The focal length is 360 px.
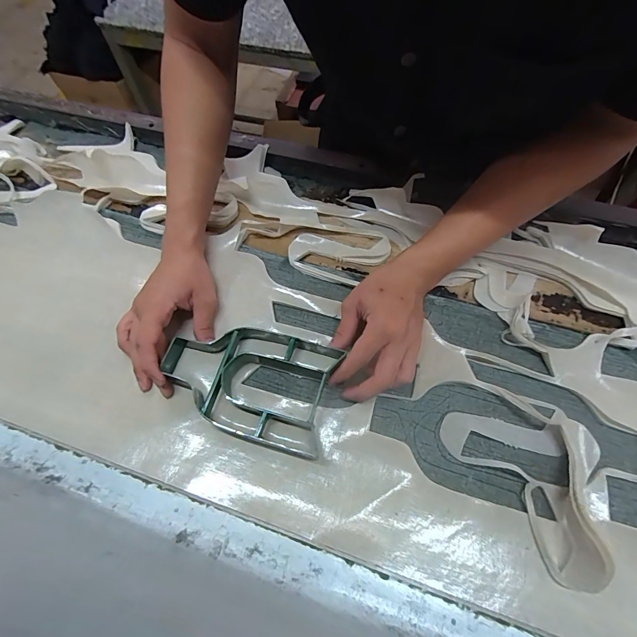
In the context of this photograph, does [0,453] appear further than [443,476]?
No

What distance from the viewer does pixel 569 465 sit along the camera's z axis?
1.056 ft

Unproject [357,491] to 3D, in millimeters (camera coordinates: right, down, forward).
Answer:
(36, 159, 329)

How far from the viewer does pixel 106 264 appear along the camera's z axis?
464 millimetres

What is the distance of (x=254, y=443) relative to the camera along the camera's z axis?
0.353 meters

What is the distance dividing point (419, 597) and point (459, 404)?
0.191 metres

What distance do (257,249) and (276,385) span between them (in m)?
0.185

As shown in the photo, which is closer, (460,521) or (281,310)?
(460,521)

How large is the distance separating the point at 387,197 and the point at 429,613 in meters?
0.417

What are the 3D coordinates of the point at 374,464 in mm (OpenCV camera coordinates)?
(53, 139, 339)

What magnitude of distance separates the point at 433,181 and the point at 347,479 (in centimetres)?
37.5

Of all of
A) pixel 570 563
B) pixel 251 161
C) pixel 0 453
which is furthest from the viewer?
pixel 251 161

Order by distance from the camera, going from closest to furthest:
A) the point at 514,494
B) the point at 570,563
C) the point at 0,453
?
1. the point at 0,453
2. the point at 570,563
3. the point at 514,494

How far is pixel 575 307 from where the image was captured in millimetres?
420

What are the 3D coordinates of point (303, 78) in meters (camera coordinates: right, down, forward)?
(-0.098, -1.529, 2.271)

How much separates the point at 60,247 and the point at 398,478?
49.4 centimetres

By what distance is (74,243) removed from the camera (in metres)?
0.469

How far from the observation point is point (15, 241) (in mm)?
469

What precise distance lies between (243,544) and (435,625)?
0.124 meters

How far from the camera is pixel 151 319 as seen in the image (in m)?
0.358

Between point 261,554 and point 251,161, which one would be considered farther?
point 251,161

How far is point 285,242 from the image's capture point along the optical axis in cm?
47.6

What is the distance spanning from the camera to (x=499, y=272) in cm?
43.6
